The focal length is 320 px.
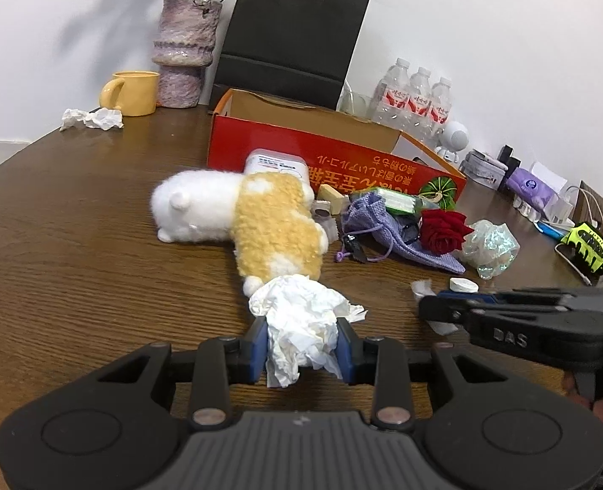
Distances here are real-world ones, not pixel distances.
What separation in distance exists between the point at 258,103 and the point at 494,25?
70.5 cm

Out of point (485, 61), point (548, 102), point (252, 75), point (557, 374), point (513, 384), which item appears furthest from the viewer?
point (548, 102)

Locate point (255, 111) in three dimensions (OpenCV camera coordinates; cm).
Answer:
(-7.9, -23.0, 50.4)

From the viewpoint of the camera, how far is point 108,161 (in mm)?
315

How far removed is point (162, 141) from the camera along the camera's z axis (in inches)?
15.78

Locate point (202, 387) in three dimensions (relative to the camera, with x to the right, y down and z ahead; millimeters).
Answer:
(-25, 36, 71)

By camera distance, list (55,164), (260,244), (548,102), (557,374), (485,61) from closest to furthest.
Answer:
1. (260,244)
2. (557,374)
3. (55,164)
4. (485,61)
5. (548,102)

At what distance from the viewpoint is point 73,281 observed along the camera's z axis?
0.553 feet

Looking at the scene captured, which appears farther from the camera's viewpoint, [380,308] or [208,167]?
[208,167]

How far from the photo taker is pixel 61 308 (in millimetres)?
148

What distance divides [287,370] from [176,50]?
0.612m

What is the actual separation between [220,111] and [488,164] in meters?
0.744

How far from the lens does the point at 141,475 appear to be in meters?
0.038

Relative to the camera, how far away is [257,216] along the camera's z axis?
0.196 metres

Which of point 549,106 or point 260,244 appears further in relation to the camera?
point 549,106

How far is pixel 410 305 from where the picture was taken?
0.798 feet

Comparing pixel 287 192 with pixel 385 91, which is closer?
pixel 287 192

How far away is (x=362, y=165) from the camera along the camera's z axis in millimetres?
348

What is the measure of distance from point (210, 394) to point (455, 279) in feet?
0.882

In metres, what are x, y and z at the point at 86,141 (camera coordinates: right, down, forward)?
(-0.300, -0.145, 0.349)

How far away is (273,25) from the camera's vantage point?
502 millimetres

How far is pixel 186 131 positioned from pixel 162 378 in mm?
464

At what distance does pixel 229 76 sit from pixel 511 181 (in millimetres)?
725
